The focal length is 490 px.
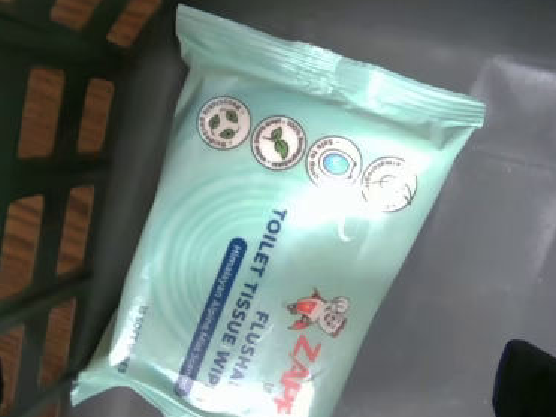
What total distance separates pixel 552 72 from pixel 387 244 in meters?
0.065

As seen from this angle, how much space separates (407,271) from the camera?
0.500 ft

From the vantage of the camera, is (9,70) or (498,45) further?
(498,45)

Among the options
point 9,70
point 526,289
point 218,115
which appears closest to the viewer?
point 9,70

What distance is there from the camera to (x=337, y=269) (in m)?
0.134

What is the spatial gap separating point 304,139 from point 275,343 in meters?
0.057

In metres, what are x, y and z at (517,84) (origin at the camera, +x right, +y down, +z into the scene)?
(0.066, -0.035, 0.139)

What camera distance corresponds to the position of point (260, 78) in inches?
5.20

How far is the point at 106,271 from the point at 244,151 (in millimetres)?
62

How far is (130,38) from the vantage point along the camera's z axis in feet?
0.420

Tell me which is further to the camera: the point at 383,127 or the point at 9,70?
the point at 383,127

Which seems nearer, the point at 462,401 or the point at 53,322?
the point at 53,322

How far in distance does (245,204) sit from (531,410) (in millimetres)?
77

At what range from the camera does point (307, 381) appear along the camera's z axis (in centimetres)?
14.0

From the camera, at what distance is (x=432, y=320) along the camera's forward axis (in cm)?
15.5

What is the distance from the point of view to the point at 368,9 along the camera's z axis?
0.445ft

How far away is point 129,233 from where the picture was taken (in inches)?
5.89

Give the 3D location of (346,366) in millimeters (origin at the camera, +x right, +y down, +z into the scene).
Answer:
(19, 45, 141)

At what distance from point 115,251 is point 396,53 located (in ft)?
0.339

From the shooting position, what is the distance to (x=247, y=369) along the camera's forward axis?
0.139 metres

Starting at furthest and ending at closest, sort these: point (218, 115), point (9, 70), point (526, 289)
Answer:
1. point (526, 289)
2. point (218, 115)
3. point (9, 70)

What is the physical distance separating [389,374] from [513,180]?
71 mm

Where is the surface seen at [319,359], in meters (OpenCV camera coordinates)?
(0.011, 0.042, 0.139)
